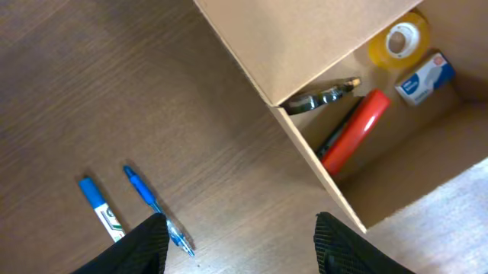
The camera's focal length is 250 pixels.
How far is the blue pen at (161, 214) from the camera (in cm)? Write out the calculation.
Actual size ≈ 14.6 cm
Edges: (124, 166), (192, 256)
Size in the image = sqrt((192 - 124)^2 + (256 - 166)^2) = 113 px
Depth = focal length * actual size / size in the image = 250 * 14.6 / 113 = 32.3 cm
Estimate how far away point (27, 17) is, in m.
0.282
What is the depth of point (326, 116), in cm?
29.1
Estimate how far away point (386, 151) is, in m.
0.296
